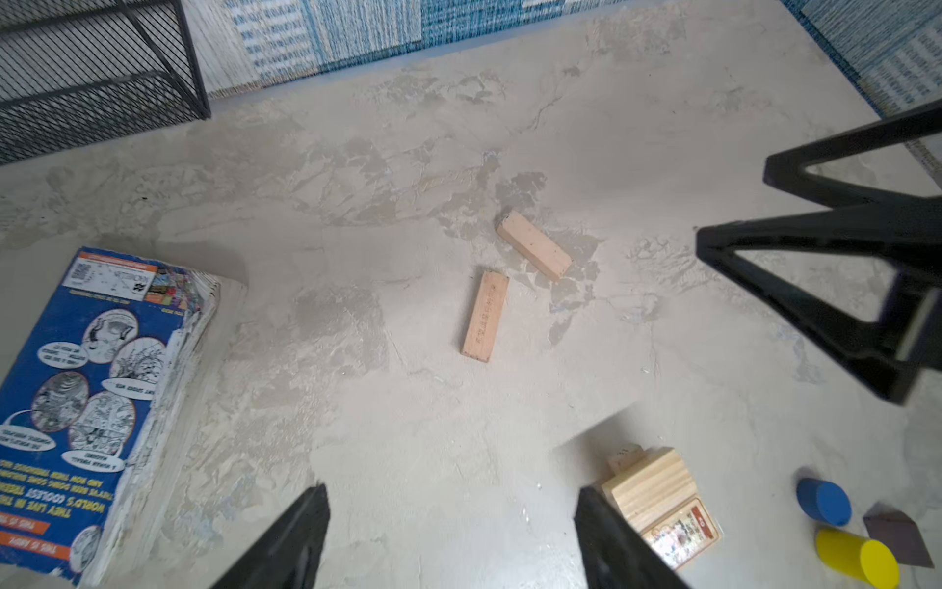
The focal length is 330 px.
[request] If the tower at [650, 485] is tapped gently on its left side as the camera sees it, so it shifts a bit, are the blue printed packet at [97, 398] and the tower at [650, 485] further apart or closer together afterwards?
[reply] further apart
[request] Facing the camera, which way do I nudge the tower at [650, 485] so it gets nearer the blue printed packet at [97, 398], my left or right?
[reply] right
